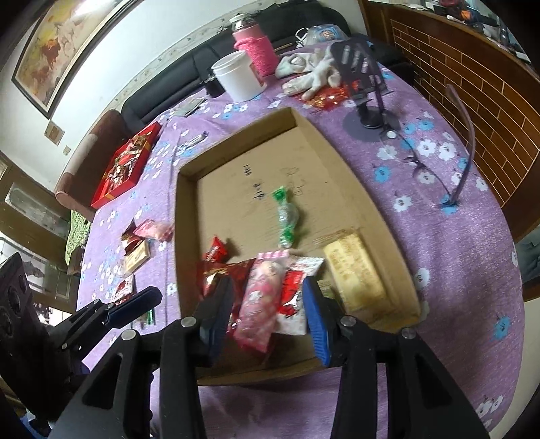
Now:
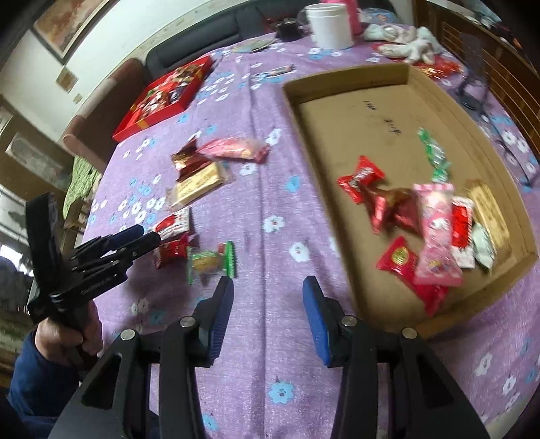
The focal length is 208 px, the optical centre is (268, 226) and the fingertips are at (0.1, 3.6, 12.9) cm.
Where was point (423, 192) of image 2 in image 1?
[257, 263]
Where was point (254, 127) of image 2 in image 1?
[169, 207]
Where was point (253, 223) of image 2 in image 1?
[162, 288]
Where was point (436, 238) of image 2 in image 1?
[246, 310]
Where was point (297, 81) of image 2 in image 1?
[188, 164]
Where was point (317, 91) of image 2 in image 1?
[208, 166]
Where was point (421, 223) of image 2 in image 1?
[244, 295]
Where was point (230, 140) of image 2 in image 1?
[148, 225]
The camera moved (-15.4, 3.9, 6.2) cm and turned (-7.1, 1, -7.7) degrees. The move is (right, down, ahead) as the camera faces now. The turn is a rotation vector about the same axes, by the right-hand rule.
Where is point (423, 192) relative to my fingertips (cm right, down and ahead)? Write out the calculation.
Same point in image 1: (257, 263)
Lens distortion: too large to triangulate
Depth ≈ 14.4 cm
Right of the camera ≈ 13.7 cm
Down from the camera ≈ -3.0 cm
Offset = (right, down, depth) - fingertips = (13.7, -3.0, 14.4) - (0.1, 3.6, 12.9) = (13.6, -6.6, 1.5) cm
If I closed now, would that point be between the fingertips? no
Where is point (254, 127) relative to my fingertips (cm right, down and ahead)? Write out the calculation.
Same point in image 1: (169, 207)
Lens distortion: too large to triangulate
Depth ≈ 26.3 cm
Right of the camera ≈ -1.9 cm
Down from the camera ≈ -13.7 cm
Offset = (right, down, depth) - fingertips = (-1.9, -13.7, 26.3) - (0.1, 3.6, 12.9) = (-2.0, -17.3, 13.4) cm
If I closed now, would that point be between the fingertips? no
